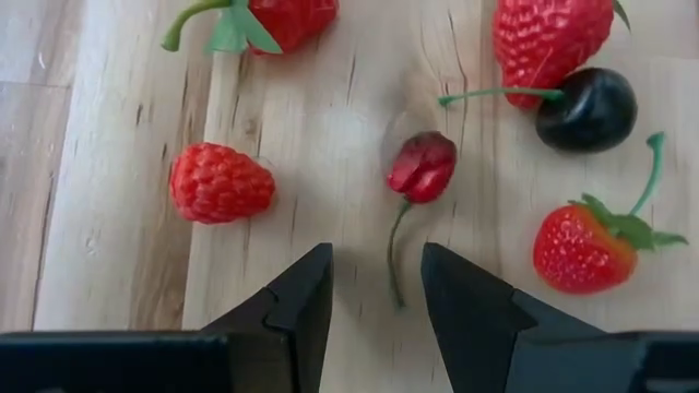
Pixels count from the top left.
If you index the photo as a matrix with rows counted from the top, does the large strawberry near (x=548, y=38) sit in a later row than the smaller strawberry near (x=582, y=246)?
Answer: no
After rotating the photo 90 degrees counterclockwise, is the large strawberry near (x=548, y=38) higher or lower than the small dark-red cherry near (x=422, y=166)?
Answer: higher
Sweeping the raspberry farther from the small dark-red cherry near (x=422, y=166): fingers go on which side of the raspberry, right or left, in the camera view?
Answer: right
If a tool sits on the right side of the black cherry near (x=585, y=109) in the camera's view and pushes it sideways, will the black cherry near (x=585, y=109) move away from the gripper?
Answer: no
A mislabeled point sits on the raspberry although it was supposed to mark the large strawberry near (x=548, y=38). Is the mistake an offset to the right or left?
Answer: left
In top-left-origin pixel coordinates, is the y of the black cherry near (x=585, y=109) minus the y of the raspberry positive or negative?
Answer: negative
